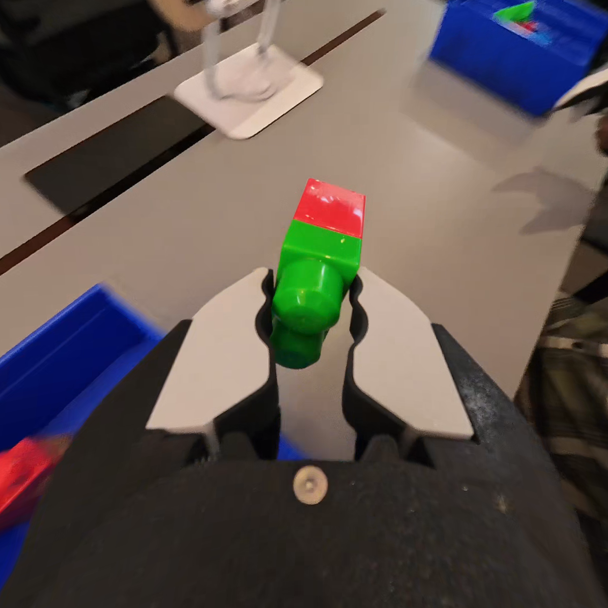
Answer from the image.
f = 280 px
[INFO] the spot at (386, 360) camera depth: 8 centimeters
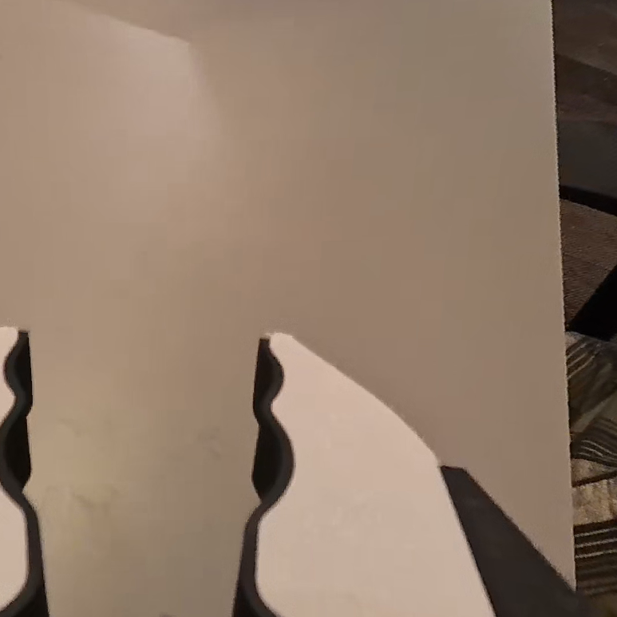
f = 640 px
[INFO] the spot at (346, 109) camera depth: 42 centimeters
